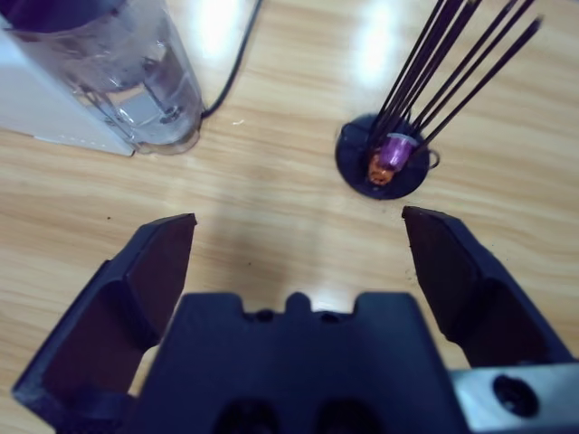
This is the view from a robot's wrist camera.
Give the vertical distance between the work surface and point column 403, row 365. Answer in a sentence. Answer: Its height is 24.6 centimetres.
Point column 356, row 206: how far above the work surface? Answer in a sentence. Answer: Its height is 0.0 centimetres.
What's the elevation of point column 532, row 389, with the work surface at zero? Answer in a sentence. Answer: Its height is 24.7 centimetres.
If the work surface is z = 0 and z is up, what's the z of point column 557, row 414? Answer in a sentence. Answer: Its height is 25.0 centimetres.
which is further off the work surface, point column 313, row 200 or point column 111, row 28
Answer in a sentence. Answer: Point column 111, row 28 is higher.
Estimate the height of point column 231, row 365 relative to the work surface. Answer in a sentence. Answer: It's 24.3 centimetres up.
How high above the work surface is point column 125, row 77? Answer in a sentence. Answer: Its height is 11.8 centimetres.
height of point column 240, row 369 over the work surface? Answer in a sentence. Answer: It's 24.4 centimetres up.
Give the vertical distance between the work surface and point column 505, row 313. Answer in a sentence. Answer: It's 22.6 centimetres up.
